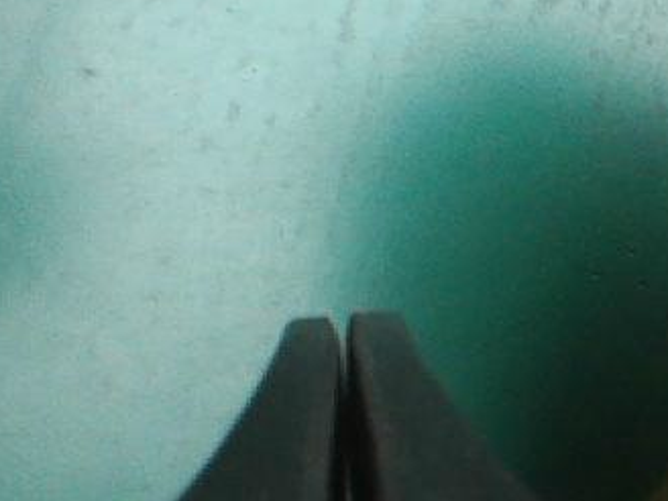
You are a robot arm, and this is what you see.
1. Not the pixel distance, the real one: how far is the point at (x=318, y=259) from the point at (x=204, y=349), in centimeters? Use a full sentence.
A straight line from the point at (x=318, y=259) to the point at (x=204, y=349) would be 3.6 cm long.
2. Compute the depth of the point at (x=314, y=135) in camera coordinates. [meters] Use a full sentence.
The point at (x=314, y=135) sits 0.249 m from the camera.
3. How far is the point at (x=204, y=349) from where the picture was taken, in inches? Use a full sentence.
The depth of the point at (x=204, y=349) is 9.6 in.
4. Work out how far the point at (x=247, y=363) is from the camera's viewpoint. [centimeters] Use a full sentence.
Relative to the camera, the point at (x=247, y=363) sits at a depth of 25.0 cm.
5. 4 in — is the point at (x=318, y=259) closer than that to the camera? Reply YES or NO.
NO.
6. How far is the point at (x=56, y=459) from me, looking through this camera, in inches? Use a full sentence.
Measured from the camera, the point at (x=56, y=459) is 9.2 in away.
